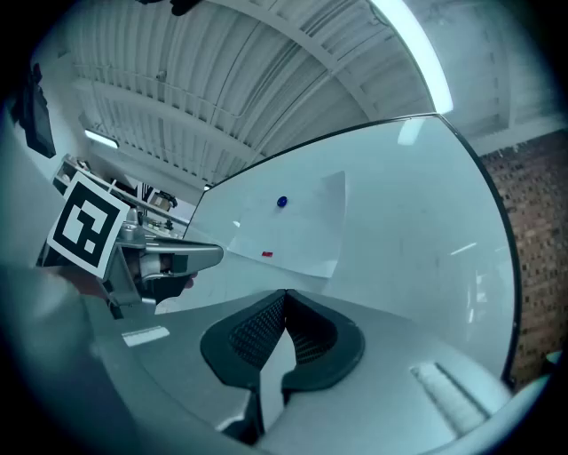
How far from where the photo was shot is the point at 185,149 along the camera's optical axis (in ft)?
6.440

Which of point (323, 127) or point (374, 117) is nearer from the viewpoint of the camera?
point (374, 117)

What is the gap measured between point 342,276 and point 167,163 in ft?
12.685

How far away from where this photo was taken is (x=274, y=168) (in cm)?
44.1

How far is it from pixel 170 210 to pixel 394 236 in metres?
3.847

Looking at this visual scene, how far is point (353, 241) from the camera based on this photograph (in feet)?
0.674

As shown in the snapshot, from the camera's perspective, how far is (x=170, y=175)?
261.1 centimetres

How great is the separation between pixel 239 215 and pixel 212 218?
0.689 feet

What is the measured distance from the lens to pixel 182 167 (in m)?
2.466

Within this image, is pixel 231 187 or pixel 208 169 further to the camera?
pixel 208 169

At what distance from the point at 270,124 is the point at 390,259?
6.053ft

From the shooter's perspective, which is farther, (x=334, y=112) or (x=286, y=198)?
(x=334, y=112)

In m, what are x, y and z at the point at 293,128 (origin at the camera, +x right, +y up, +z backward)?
(0.103, 1.190, -1.450)

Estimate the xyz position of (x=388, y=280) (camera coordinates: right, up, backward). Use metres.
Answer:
(0.146, -0.079, -0.154)

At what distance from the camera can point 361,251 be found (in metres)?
0.192

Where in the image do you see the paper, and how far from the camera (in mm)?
[296, 232], 272 mm

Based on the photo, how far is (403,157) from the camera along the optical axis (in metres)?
0.207

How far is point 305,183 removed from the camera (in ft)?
1.062
